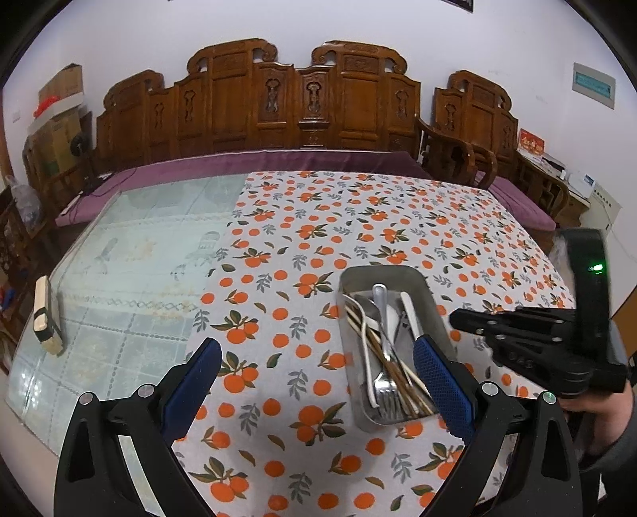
### Camera-to-long carved wooden bench at (259, 99) range?
104.3 centimeters.

### how far away is the matching wooden armchair at (477, 131) from the camera in this shot
111.2 centimeters.

### what is distance of the surface at (238, 125) to the camera
110.7 centimeters.

### Is the purple cushion at (278, 163) nearer to the camera than the orange-print tablecloth at (358, 222), or the other way round?
The orange-print tablecloth.

### is the surface at (523, 290) behind the surface at (229, 411) depth-wise
(yes/no)
Yes.

### Depth to the surface at (512, 265), please.
43.3 centimeters.

### how far away is the surface at (119, 272) from the camera in this shot
38.1 centimeters.

### whether the surface at (271, 230) is farther from the viewer than the surface at (388, 319)
(yes/no)
Yes.

